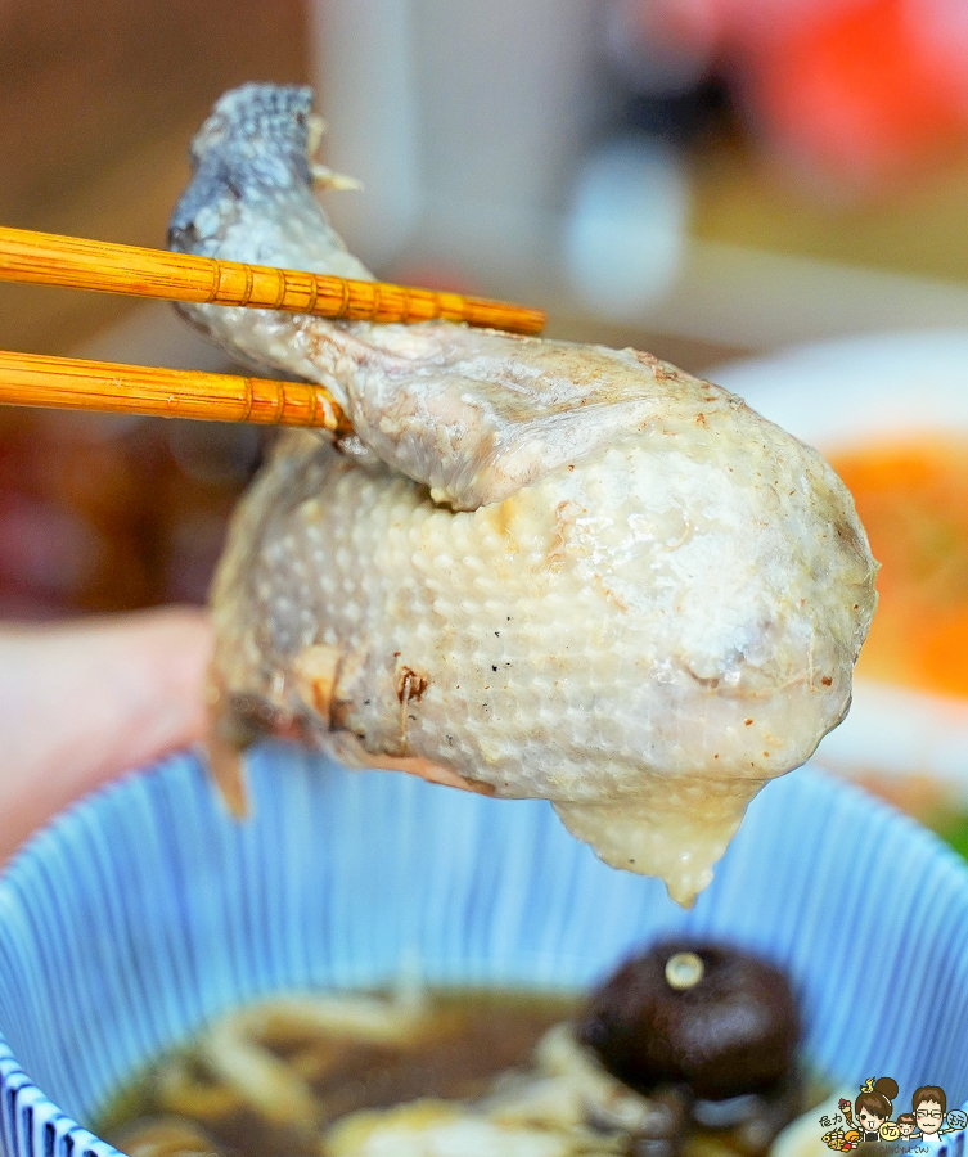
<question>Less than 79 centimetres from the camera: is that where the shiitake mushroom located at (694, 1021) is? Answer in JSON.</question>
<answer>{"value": true}</answer>
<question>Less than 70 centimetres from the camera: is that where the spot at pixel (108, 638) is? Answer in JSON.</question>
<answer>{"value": true}</answer>
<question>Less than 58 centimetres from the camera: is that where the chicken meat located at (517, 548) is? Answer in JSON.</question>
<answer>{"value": true}</answer>
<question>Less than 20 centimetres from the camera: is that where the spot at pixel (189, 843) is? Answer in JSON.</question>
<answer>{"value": false}</answer>
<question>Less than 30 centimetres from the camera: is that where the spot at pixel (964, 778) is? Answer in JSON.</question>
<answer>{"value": false}</answer>
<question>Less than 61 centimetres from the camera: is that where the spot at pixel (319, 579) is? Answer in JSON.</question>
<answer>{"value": true}</answer>
